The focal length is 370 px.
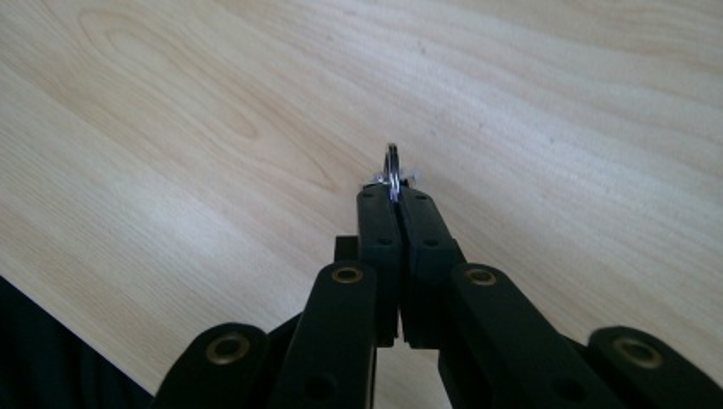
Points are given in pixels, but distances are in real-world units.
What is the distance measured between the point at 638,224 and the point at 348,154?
0.442ft

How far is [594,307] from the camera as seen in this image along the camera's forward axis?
0.534 ft

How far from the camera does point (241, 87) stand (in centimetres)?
18.9

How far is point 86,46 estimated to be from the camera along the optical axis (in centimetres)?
20.0

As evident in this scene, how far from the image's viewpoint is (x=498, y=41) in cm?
17.7

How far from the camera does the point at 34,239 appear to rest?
0.19 meters

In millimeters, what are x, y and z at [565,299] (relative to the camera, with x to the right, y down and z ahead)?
(91, 42, 164)

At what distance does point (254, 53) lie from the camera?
0.19m

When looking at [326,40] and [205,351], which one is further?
[326,40]

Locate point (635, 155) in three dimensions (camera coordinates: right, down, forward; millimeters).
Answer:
(124, -22, 167)

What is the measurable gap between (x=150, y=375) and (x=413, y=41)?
208mm

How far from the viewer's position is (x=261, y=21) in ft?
0.62

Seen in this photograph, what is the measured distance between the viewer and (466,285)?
71 millimetres

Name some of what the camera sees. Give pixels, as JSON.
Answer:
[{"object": "small silver metal ring", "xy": [393, 174]}]

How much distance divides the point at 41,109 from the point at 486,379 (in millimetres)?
252

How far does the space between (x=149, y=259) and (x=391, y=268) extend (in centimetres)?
15.6

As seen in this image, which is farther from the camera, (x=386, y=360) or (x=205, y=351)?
(x=386, y=360)

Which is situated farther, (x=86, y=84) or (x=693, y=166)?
(x=86, y=84)
